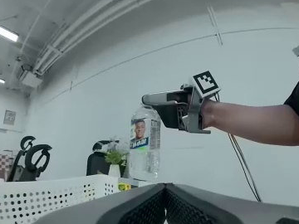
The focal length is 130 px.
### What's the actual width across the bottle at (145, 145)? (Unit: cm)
6.8

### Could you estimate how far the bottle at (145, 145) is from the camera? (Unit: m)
0.270

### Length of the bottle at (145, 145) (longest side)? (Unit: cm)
17.1

